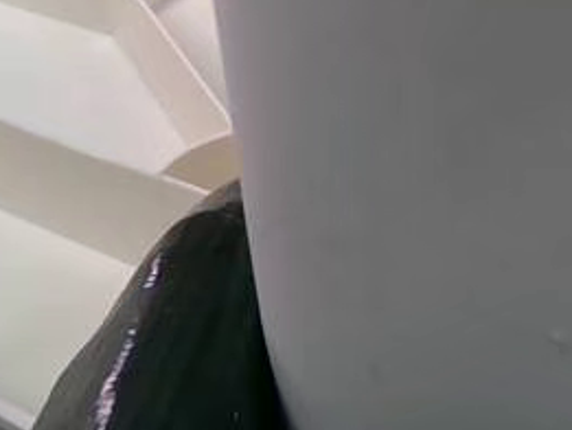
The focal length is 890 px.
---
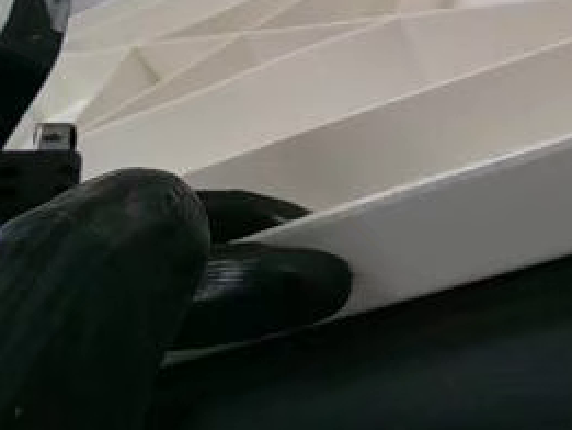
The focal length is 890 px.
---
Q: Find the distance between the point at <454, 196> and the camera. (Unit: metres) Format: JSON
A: {"value_m": 0.203}
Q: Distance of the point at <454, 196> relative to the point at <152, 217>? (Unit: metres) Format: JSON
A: {"value_m": 0.125}
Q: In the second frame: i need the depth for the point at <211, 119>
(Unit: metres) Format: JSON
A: {"value_m": 0.313}
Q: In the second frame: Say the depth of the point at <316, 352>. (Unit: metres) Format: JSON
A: {"value_m": 0.226}
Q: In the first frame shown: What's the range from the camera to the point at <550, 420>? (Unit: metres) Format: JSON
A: {"value_m": 0.057}
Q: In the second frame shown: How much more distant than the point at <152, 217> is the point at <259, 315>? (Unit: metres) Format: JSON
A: {"value_m": 0.124}
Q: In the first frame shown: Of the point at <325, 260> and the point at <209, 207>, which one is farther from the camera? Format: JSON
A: {"value": "point at <209, 207>"}
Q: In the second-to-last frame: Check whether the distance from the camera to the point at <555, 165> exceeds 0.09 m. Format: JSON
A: {"value": false}
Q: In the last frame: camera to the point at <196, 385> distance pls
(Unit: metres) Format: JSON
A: {"value_m": 0.237}
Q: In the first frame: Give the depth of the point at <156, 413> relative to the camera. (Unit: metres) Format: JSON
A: {"value_m": 0.059}
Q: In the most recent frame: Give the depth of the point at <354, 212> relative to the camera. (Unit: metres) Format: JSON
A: {"value_m": 0.212}
